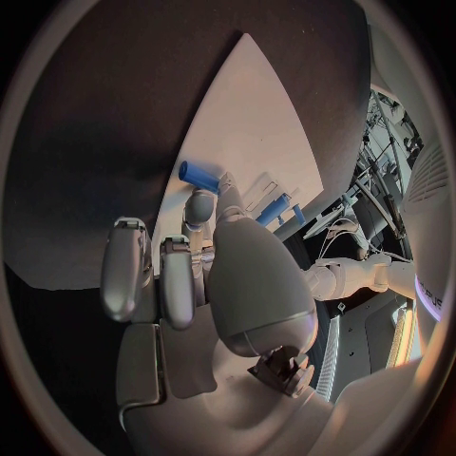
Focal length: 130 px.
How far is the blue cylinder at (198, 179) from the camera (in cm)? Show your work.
True size: about 1.4 cm
Endpoints: (195, 186), (203, 170)
Apparent size = sqrt((203 - 195)^2 + (186 - 170)^2) = 18 px
Distance from the camera = focal length * true size / apparent size = 130 * 1.4 / 18 = 10.1 cm
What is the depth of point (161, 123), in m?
0.07
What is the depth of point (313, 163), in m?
0.18
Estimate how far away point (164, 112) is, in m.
0.07
